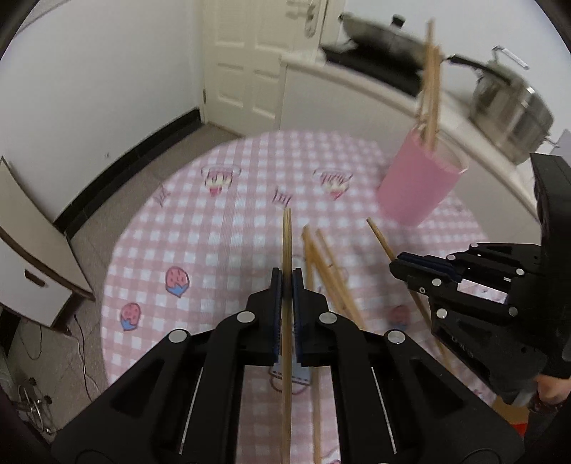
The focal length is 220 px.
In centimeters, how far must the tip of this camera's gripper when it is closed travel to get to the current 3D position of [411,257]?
10.4

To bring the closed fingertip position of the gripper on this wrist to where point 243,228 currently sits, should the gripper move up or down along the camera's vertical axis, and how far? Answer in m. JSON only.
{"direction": "up", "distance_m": 0.026}

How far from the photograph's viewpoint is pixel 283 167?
0.977 feet

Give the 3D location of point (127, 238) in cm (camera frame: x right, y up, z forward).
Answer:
(-18.9, -2.3, 20.9)

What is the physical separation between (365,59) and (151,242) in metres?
0.594

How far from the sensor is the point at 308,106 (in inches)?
20.18

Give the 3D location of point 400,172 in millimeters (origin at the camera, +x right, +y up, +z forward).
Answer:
(131, 55, 229)

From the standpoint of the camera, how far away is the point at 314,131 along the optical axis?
0.357m

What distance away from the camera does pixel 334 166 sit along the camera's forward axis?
310mm

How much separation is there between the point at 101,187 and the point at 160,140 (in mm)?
555

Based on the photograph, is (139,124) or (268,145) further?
(139,124)

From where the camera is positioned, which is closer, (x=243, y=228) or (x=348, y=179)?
(x=243, y=228)

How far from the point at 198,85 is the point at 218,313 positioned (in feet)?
5.409

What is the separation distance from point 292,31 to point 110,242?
1418 mm

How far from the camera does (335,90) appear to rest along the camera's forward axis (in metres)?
0.443

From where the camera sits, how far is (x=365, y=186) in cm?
29.5

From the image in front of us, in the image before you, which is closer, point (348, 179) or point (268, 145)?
point (348, 179)

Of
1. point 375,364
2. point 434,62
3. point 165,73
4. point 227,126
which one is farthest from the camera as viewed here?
point 227,126

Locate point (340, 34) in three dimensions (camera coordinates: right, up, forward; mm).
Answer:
(223, 778, 664)

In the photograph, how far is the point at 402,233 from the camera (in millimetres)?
257

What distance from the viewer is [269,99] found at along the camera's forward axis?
1.127 m

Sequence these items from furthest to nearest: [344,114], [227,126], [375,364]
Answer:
1. [227,126]
2. [344,114]
3. [375,364]

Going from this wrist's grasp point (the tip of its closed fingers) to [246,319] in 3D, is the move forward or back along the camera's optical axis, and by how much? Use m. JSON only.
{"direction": "back", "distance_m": 0.052}

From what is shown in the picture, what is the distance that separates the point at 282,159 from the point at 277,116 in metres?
0.354

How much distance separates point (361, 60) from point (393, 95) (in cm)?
12.6

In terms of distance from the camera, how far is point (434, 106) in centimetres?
20.2

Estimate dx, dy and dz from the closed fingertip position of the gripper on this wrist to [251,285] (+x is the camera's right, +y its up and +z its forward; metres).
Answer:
(-0.034, -0.028, 0.072)
